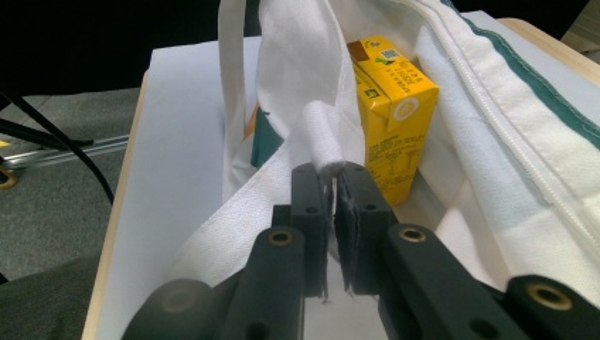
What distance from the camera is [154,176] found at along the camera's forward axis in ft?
0.90

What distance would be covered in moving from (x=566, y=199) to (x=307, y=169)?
12.7 centimetres

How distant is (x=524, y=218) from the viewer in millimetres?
149

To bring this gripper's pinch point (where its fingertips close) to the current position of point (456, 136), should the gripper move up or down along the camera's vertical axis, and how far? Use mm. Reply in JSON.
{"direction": "up", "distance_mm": 24}

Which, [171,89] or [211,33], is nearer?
[171,89]

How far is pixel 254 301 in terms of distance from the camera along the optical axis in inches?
2.11

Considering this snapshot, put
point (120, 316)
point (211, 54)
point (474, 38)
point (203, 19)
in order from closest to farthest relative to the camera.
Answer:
point (474, 38), point (120, 316), point (211, 54), point (203, 19)

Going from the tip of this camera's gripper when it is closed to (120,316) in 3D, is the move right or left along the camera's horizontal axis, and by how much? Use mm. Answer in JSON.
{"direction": "left", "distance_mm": 123}

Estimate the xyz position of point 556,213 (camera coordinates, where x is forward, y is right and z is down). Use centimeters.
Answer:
(14.4, 12.2, 2.1)

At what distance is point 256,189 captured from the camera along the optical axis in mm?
137

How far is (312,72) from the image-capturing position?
17.3 centimetres

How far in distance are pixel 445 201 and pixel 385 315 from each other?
0.492ft

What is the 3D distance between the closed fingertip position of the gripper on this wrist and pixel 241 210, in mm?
41

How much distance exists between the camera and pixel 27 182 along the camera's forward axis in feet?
3.70

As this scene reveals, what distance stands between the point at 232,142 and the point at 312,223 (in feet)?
0.64

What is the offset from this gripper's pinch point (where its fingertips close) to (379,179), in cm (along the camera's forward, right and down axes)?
(8.7, 4.3, 0.0)

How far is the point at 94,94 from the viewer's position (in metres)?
1.44

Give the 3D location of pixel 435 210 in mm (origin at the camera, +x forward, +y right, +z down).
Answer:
(229, 101, 31)

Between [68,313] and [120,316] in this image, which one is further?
[68,313]

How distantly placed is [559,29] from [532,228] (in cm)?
125.7

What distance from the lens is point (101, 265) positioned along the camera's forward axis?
22.2cm

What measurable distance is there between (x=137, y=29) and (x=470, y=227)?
3.905ft

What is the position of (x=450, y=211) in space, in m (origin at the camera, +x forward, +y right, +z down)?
(0.187, 0.092, 0.026)

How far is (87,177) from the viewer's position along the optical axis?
1.13 meters

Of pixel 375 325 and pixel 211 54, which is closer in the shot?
pixel 375 325

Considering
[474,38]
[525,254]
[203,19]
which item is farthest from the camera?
[203,19]

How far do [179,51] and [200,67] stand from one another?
2.19 inches
